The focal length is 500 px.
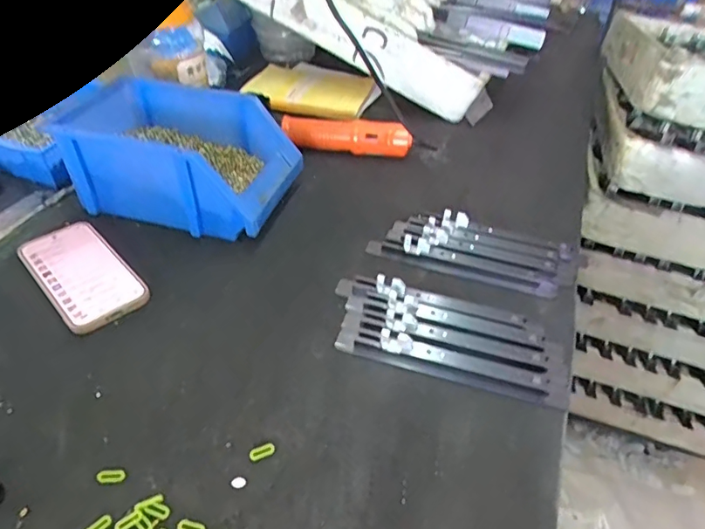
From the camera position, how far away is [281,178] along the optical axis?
60.3cm

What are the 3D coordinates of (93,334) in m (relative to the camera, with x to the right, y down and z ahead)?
(-0.244, 0.066, 0.475)

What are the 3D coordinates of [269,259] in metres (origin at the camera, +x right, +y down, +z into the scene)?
(-0.095, -0.005, 0.572)

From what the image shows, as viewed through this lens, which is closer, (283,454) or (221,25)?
(283,454)

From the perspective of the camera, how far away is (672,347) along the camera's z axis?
944 mm

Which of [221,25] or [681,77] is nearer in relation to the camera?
[681,77]

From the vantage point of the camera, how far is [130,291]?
1.650 feet

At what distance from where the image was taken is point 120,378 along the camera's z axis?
438 millimetres

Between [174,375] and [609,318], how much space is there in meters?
0.819

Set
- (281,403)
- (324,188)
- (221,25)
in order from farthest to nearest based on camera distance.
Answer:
(221,25) > (324,188) > (281,403)

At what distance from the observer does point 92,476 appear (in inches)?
14.74

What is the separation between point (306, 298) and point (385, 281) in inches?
3.27

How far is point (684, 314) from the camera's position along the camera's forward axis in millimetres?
890

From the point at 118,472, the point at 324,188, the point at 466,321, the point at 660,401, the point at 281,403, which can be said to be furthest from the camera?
the point at 660,401

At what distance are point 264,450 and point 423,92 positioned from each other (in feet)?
1.955

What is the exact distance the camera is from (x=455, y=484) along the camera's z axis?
380mm

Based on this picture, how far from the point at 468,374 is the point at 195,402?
23.4 cm

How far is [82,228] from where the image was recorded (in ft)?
1.866

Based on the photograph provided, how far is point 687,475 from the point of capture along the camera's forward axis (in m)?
1.113

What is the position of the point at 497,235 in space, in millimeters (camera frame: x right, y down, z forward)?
(167, -34, 579)

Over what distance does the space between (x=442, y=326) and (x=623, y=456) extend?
939 mm

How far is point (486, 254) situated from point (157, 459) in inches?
14.86
